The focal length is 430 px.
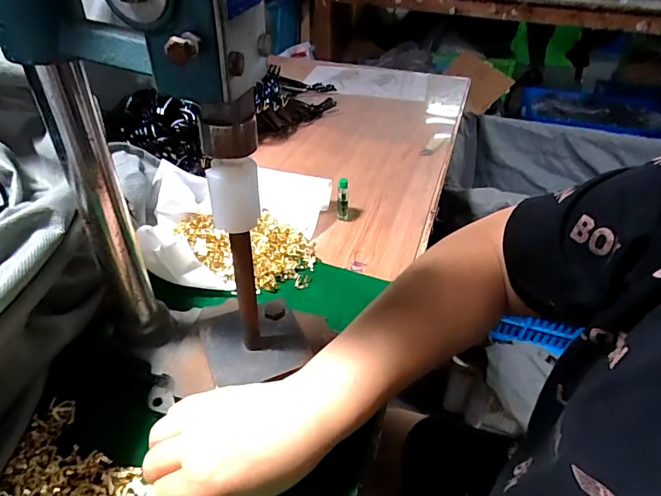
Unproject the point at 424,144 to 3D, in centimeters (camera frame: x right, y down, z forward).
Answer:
(16.7, -18.5, 76.0)

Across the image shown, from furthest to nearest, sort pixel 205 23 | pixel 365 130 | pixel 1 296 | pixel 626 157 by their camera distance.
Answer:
pixel 626 157, pixel 365 130, pixel 1 296, pixel 205 23

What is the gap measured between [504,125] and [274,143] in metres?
0.787

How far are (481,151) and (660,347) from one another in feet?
3.689

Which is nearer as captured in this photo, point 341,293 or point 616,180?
point 616,180

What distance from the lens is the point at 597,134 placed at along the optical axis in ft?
3.869

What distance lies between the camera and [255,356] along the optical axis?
339 mm

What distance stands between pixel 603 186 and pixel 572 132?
1032mm

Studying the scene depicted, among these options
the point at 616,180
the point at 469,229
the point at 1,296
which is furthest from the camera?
the point at 469,229

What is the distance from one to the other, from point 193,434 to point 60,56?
22.0 centimetres

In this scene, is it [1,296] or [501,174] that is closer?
[1,296]

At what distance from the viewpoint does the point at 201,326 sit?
0.365 metres

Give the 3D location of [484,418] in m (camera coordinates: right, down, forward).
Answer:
(0.411, 0.458, 1.140)

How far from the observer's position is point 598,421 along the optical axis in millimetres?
226

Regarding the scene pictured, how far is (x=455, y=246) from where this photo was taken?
1.115ft

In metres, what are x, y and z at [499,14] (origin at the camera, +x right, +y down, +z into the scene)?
(0.963, -1.329, 2.423)

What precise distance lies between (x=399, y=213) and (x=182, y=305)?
304mm

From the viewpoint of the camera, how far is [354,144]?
762 millimetres

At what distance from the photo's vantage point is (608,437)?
0.722 ft

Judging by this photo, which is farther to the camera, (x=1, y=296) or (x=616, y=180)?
(x=616, y=180)

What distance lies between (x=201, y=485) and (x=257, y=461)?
1.25 inches

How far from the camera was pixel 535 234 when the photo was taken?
305 millimetres

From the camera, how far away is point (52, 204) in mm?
274
